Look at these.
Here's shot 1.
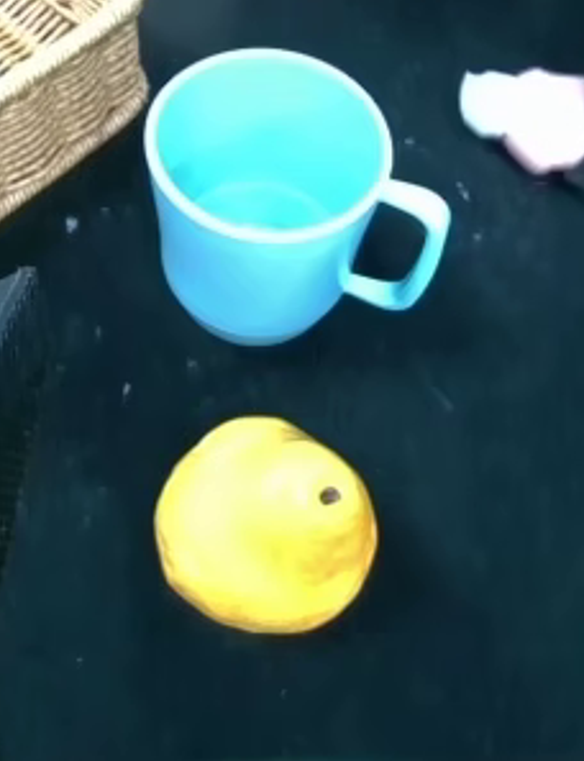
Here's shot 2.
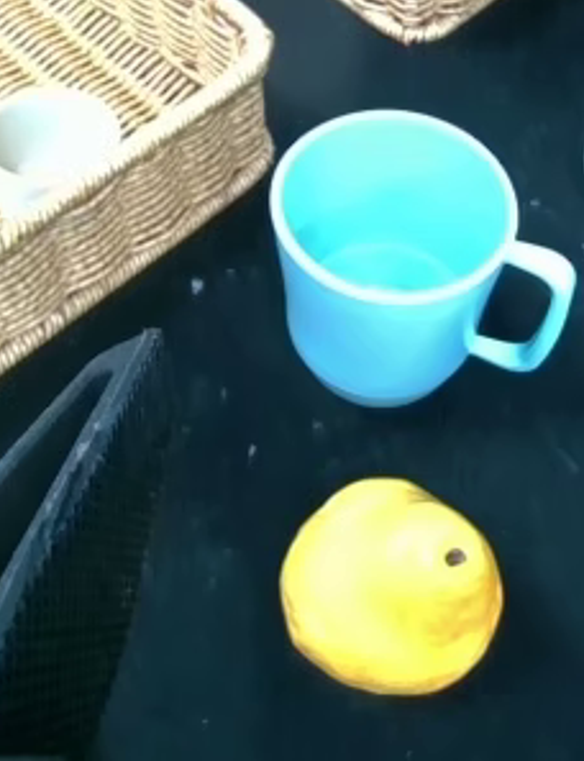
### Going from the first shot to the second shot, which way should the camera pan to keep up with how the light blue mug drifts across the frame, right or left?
right

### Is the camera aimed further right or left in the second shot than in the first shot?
left

